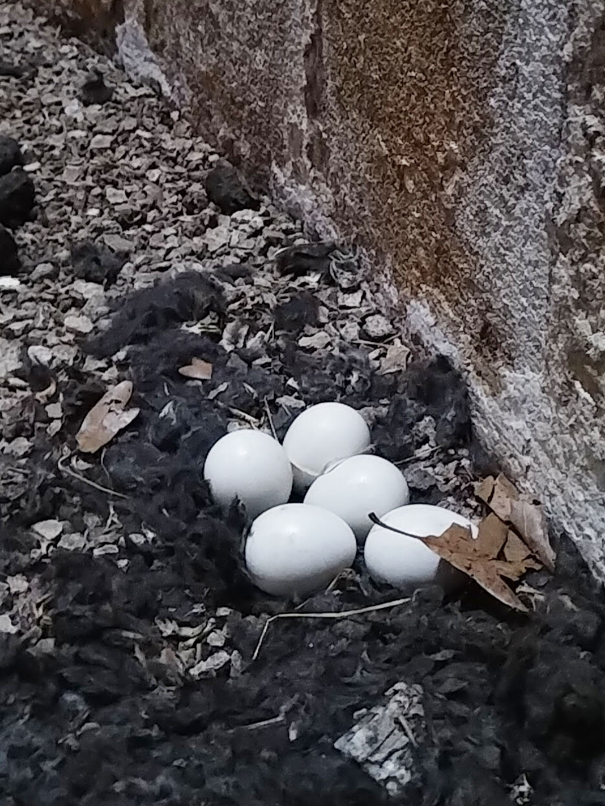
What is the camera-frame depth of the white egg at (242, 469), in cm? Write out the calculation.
Edges: (251, 429), (251, 520)
Real span across the view ≈ 3.4 cm
Span in pixels = 520 - 429 = 91 px
Focal length ≈ 1100 px
Distance from the camera = focal length · real span / span in pixels = 1100 · 3.4 / 91 = 41.1 cm
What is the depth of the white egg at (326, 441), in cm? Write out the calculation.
Edges: (292, 473), (367, 425)
Real span across the view ≈ 3.5 cm
Span in pixels = √((367 - 292)² + (473 - 425)²) = 89 px
Distance from the camera = focal length · real span / span in pixels = 1100 · 3.5 / 89 = 43.3 cm
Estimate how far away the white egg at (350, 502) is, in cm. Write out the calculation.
Edges: (304, 502), (409, 490)
Real span across the view ≈ 3.9 cm
Span in pixels = √((409 - 304)² + (502 - 490)²) = 106 px
Distance from the camera = focal length · real span / span in pixels = 1100 · 3.9 / 106 = 40.5 cm
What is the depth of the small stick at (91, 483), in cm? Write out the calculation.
Edges: (59, 458), (125, 499)
Real span across the view ≈ 3.1 cm
Span in pixels = √((125 - 59)² + (499 - 458)²) = 78 px
Distance from the camera = focal length · real span / span in pixels = 1100 · 3.1 / 78 = 43.7 cm
